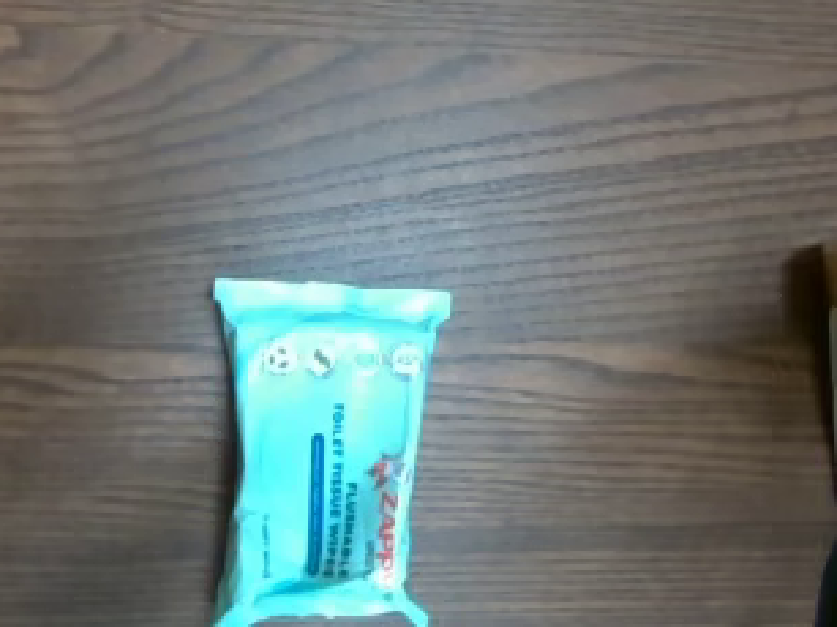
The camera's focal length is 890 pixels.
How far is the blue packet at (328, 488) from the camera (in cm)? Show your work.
Actual span: about 11.7 cm
Endpoints: (327, 616), (332, 283)
Span in pixels = sqrt((332 - 327)^2 + (616 - 283)^2) = 333 px
Distance = focal length * actual span / span in pixels = 890 * 11.7 / 333 = 31.3 cm
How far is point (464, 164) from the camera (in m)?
0.36
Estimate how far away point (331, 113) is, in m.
0.35
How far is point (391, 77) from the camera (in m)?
0.36
